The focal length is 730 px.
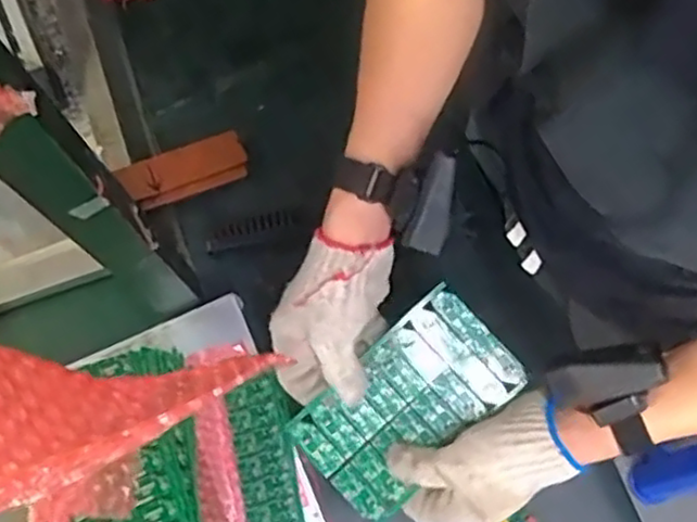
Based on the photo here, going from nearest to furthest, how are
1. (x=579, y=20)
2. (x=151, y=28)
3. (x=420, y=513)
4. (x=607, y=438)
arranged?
(x=579, y=20), (x=607, y=438), (x=420, y=513), (x=151, y=28)

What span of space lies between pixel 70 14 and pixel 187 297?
386mm

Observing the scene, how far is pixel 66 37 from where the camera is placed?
2.712ft

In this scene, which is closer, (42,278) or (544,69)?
(544,69)

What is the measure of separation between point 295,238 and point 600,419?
14.35 inches

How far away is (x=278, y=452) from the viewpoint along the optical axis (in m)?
0.645

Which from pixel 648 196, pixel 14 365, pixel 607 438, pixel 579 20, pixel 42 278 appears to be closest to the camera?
pixel 14 365

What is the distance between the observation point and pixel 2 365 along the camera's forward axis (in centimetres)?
27.9

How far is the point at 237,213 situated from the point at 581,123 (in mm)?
394

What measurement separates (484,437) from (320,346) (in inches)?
5.11

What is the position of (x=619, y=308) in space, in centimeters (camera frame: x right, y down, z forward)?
(23.7, 4.2, 63.4)

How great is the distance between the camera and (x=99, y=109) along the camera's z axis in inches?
30.48

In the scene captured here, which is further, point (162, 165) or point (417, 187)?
point (162, 165)

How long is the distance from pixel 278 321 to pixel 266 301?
0.181m

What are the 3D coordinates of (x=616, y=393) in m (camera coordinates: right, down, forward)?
(0.169, 0.083, 0.457)

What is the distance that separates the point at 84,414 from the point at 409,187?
0.271 metres

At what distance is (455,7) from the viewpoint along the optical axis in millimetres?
480

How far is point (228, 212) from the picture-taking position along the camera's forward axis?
736 millimetres

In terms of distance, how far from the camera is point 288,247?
73.3cm

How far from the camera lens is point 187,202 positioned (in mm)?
739

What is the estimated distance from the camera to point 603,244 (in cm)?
58.6

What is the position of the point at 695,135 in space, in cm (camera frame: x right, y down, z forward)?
(16.9, -6.2, 35.2)

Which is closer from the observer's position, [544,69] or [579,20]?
[579,20]
